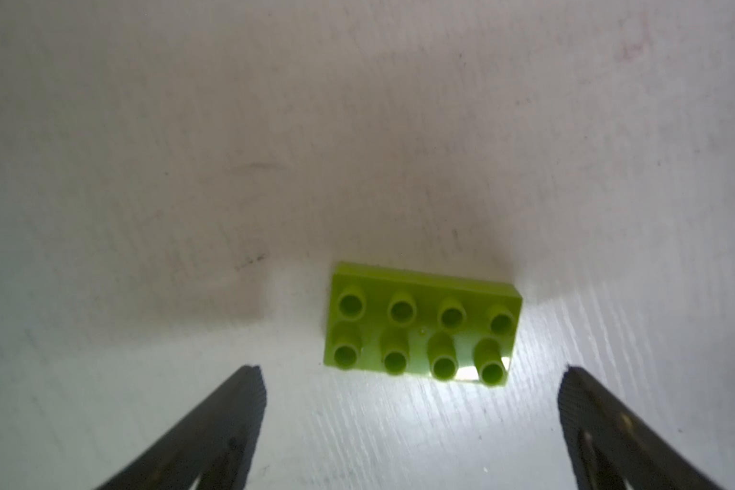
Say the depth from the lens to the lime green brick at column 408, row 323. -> 0.103 m.
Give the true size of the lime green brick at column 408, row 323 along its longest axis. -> 0.061 m.
